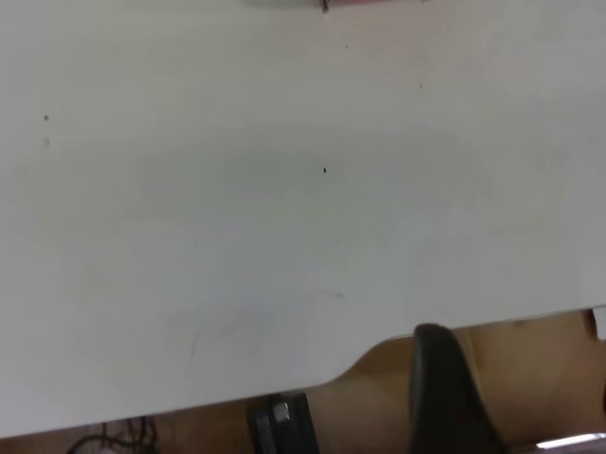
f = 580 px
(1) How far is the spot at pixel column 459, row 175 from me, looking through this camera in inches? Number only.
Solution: 14.8
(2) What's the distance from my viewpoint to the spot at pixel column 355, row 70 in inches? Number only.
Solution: 15.9
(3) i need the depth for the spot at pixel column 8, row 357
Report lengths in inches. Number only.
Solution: 13.5
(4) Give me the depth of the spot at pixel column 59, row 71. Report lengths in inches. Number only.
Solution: 16.1
